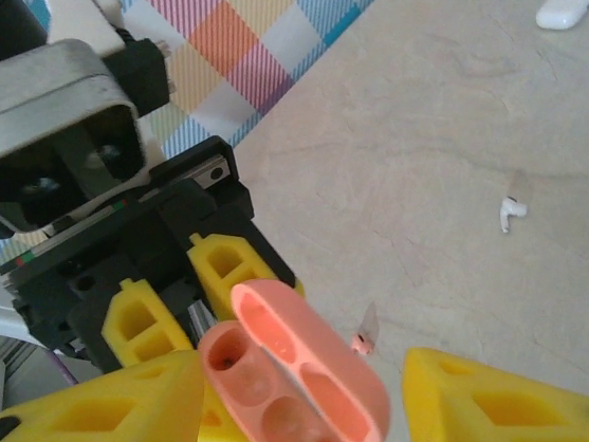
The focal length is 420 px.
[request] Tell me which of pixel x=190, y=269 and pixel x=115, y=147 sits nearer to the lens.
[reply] pixel x=115, y=147
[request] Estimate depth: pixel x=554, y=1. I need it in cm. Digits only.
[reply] 44.2
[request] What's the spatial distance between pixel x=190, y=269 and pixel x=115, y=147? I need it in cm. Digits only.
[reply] 6.0
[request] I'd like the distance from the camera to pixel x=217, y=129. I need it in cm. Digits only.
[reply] 74.5
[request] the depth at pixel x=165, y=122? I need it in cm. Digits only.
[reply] 69.4
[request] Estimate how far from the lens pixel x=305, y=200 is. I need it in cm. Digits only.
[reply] 55.3
